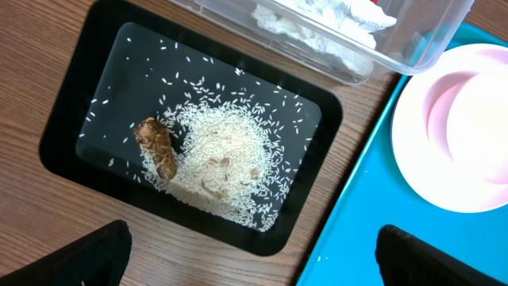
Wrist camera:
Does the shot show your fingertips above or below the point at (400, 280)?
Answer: The fingertips appear above the point at (400, 280) in the shot.
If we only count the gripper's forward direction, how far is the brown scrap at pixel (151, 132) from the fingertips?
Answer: The gripper's remaining advance to be level with the brown scrap at pixel (151, 132) is 6.9 in.
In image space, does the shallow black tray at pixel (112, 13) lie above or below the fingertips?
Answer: The shallow black tray at pixel (112, 13) appears above the fingertips in the camera image.
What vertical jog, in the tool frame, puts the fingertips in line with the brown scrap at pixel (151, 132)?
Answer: The TCP, moving up or down in the gripper frame to center on the brown scrap at pixel (151, 132), needs to go 1.4 in down.
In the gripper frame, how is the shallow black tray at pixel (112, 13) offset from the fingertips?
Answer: The TCP reaches the shallow black tray at pixel (112, 13) after a tool-frame translation of 5.7 in left, 3.0 in up and 8.7 in forward.
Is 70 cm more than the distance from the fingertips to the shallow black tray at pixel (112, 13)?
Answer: Yep.
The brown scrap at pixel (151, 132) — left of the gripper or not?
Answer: Yep.
